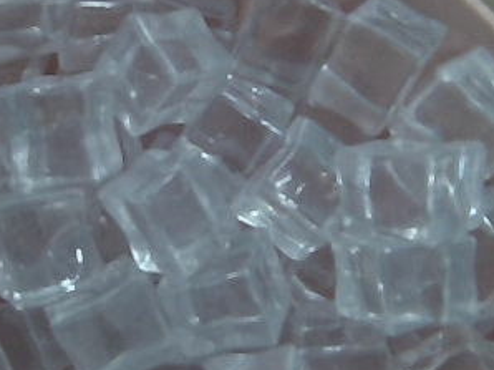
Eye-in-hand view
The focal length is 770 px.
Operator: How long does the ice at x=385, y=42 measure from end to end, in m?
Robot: About 0.030 m
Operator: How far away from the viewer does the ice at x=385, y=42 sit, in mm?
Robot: About 179 mm
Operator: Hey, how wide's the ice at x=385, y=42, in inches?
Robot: About 0.8 in
